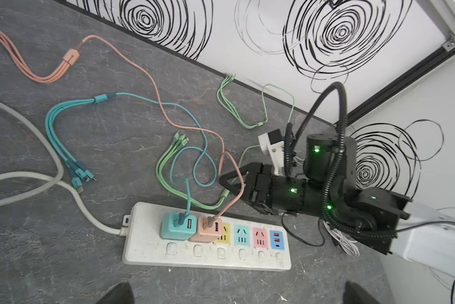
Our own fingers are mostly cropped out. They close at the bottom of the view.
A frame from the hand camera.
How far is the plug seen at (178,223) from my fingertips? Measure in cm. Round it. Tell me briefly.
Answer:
Something like 22 centimeters.
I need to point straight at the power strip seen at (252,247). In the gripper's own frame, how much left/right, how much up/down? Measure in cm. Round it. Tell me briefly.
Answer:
The gripper should go 3 centimeters right and 23 centimeters down.
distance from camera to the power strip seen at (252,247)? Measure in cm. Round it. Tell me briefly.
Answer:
41 centimeters.
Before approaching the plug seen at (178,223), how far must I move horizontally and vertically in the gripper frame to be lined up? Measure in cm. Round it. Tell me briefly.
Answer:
Go 8 centimeters left and 11 centimeters down.
